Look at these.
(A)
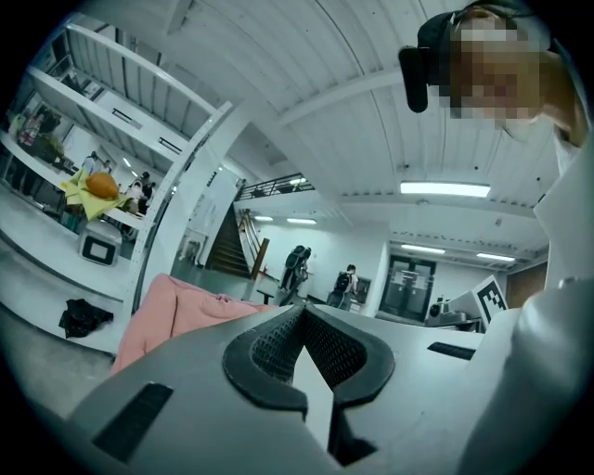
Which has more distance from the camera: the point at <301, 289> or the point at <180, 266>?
the point at <301, 289>
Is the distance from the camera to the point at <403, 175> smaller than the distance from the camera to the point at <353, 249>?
yes
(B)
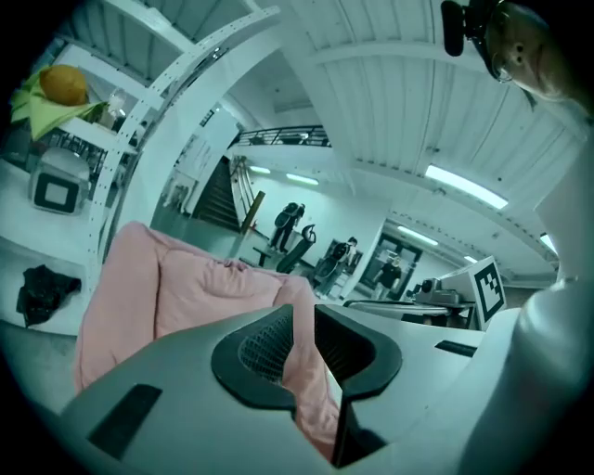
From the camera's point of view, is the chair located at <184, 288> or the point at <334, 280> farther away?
the point at <334, 280>
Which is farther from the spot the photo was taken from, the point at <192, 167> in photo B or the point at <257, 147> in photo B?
the point at <257, 147> in photo B
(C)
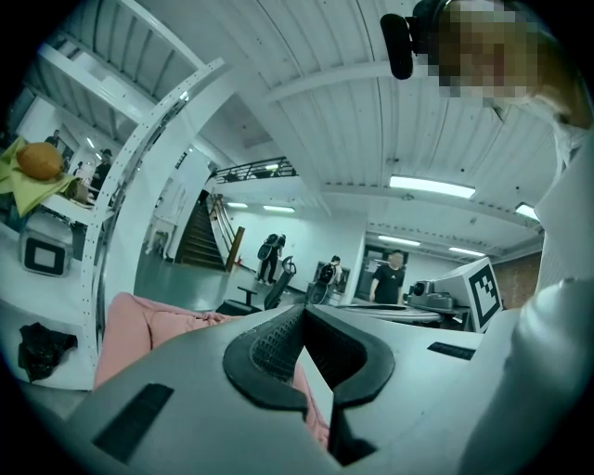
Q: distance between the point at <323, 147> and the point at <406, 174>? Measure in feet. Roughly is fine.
4 ft
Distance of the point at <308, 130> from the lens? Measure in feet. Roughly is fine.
6 ft
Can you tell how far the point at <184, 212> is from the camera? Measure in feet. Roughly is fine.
8 ft
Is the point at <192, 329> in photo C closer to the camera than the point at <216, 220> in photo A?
yes
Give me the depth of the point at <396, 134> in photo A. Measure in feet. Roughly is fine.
4 ft
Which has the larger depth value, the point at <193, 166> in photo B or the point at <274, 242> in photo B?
the point at <274, 242> in photo B
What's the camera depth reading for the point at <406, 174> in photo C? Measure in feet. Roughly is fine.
6 ft
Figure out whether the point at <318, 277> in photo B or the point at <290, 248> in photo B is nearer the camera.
the point at <318, 277> in photo B
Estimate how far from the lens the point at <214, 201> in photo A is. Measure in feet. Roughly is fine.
11 ft
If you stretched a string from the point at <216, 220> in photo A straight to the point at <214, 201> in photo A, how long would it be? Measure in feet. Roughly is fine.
2 ft
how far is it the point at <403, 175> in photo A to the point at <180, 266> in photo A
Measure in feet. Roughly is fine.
14 ft
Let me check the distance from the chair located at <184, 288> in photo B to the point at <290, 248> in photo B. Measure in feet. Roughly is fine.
11 ft
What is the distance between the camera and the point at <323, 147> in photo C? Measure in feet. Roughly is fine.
6 ft
